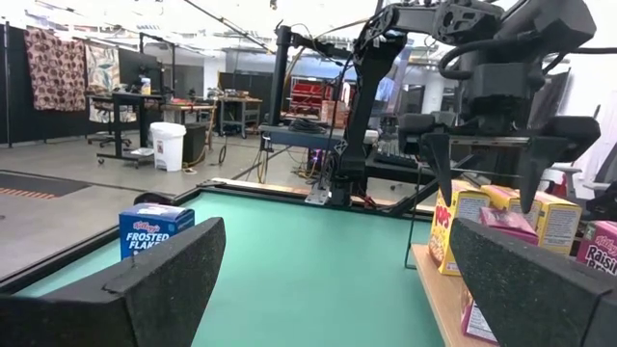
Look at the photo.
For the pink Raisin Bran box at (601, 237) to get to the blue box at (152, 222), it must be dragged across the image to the left.
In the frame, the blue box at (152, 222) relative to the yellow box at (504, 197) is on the left.
